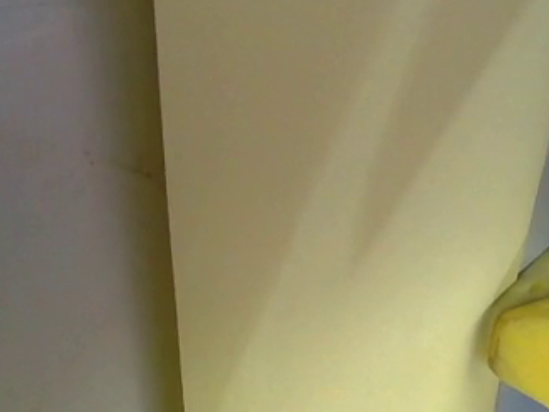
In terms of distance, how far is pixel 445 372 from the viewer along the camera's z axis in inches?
5.80

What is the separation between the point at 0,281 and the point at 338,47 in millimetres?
53

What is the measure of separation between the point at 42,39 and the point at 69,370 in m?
0.037

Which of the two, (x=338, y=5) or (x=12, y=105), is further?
(x=338, y=5)

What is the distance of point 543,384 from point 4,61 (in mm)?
128

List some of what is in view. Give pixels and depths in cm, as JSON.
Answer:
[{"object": "paper", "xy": [346, 138], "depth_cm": 9.7}]

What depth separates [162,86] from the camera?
7.1 centimetres

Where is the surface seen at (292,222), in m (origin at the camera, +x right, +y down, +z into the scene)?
(0.002, 0.002, 0.093)

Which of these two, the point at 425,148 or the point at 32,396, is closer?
the point at 32,396

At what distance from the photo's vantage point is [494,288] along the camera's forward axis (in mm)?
153

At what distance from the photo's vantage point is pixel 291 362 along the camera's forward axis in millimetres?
102

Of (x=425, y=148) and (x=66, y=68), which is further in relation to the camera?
(x=425, y=148)

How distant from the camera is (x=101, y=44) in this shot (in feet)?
0.214

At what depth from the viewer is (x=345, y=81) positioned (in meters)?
0.093

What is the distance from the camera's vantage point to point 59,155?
0.066m

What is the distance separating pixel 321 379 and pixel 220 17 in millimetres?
63

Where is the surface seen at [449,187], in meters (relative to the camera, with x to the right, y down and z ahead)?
(0.031, -0.003, 0.123)

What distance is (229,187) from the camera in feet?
0.270
